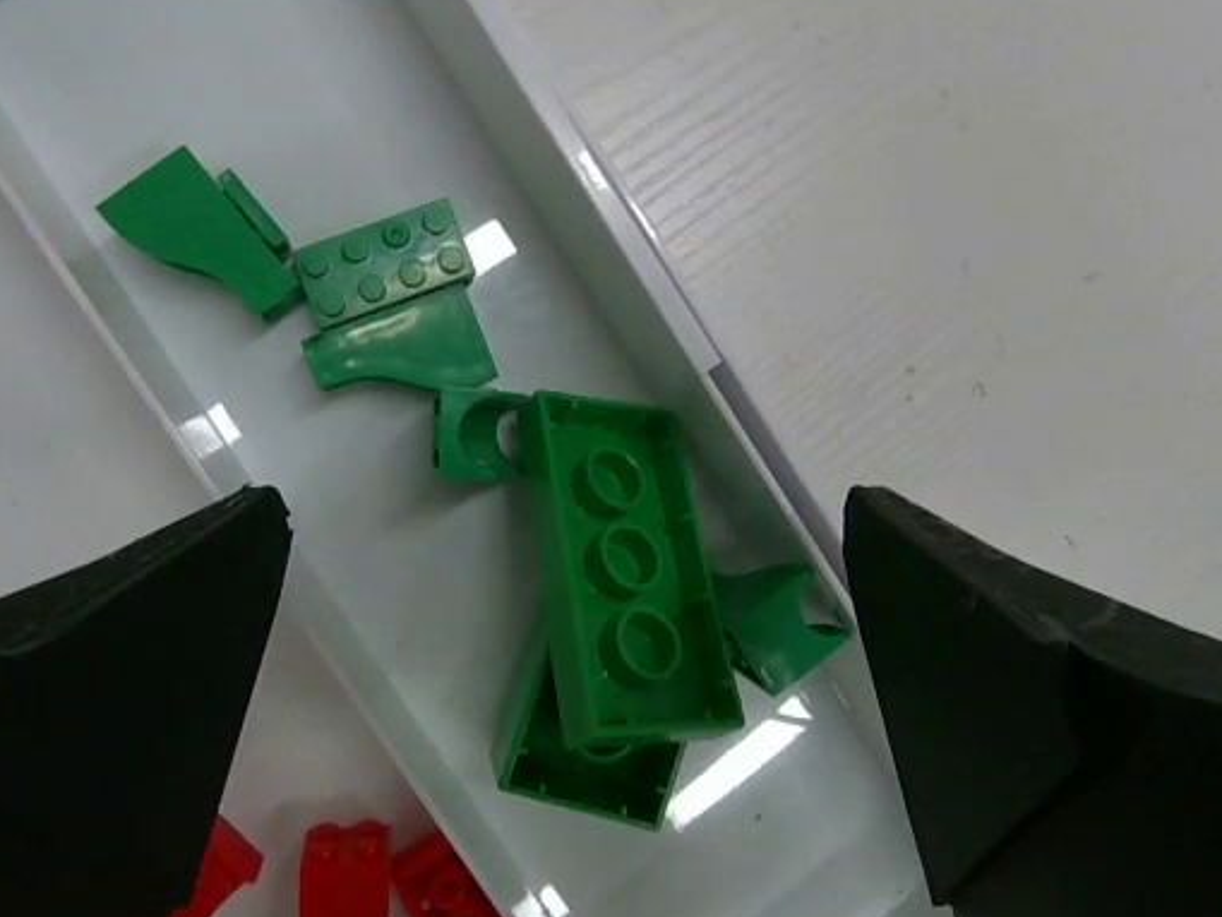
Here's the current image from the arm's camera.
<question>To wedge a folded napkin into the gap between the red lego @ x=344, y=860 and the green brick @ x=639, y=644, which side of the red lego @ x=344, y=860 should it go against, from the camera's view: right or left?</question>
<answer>Right.</answer>
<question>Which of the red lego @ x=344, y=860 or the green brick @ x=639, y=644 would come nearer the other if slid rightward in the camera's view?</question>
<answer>The red lego.</answer>
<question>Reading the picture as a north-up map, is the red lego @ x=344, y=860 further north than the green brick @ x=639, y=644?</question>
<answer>No.</answer>
